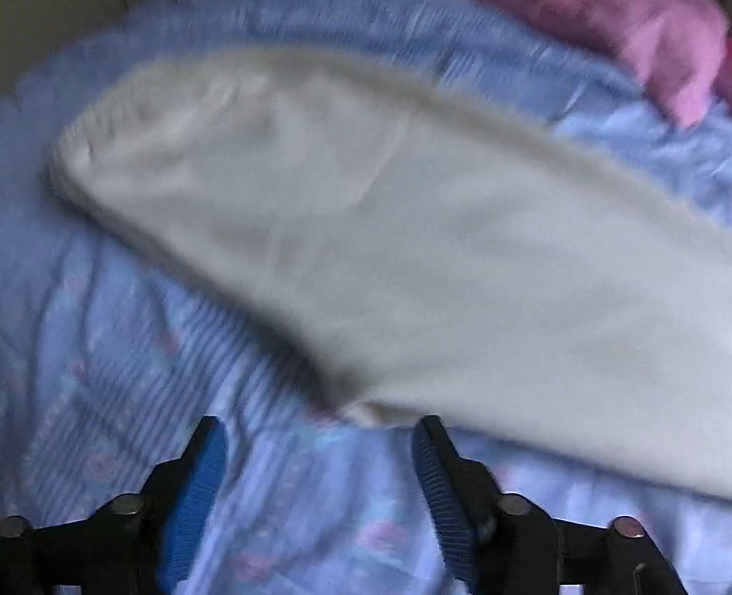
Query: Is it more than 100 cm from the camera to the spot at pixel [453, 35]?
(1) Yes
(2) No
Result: (2) No
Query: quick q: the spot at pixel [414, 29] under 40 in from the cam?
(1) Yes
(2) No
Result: (1) Yes
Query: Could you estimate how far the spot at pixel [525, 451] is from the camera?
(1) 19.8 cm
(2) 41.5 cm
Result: (1) 19.8 cm
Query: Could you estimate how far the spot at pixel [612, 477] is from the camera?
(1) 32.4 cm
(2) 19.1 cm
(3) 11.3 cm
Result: (2) 19.1 cm
